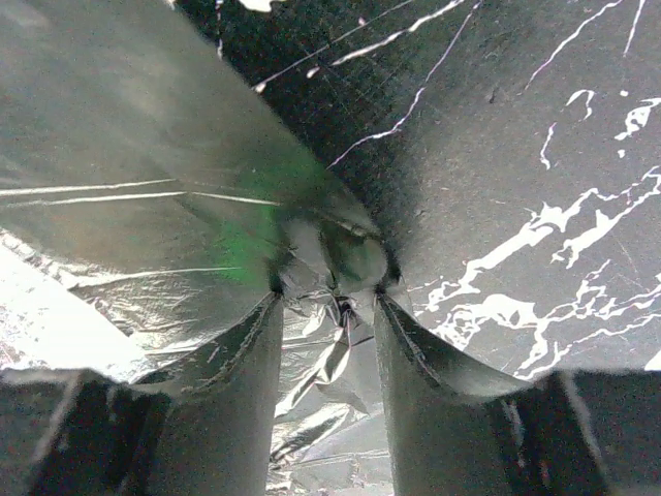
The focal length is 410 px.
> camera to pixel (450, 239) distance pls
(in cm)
13.5 cm from the camera.
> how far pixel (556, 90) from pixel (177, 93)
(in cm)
~10.3 cm
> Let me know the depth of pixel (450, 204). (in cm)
Its depth is about 12.8 cm.
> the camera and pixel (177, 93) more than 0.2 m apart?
Nope.
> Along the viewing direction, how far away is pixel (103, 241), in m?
It's about 0.139 m away.
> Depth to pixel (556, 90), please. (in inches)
The depth is 4.2 in.
